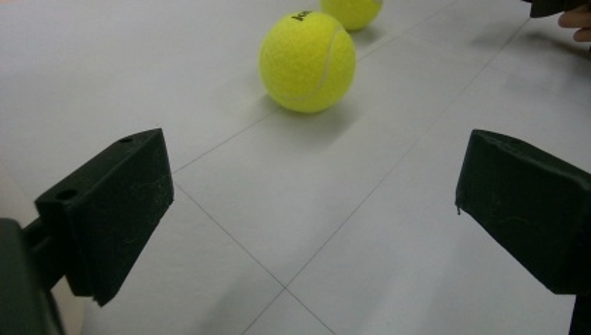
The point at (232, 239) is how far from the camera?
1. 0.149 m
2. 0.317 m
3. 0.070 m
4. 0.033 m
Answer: 1.
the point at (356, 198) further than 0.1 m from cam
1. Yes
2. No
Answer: 1.
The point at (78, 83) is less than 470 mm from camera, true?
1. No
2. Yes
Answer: 2.
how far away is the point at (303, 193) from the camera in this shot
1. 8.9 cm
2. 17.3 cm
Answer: 2.
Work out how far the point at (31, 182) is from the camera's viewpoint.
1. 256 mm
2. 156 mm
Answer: 2.
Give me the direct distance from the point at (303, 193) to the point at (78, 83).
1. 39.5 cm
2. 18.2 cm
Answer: 2.
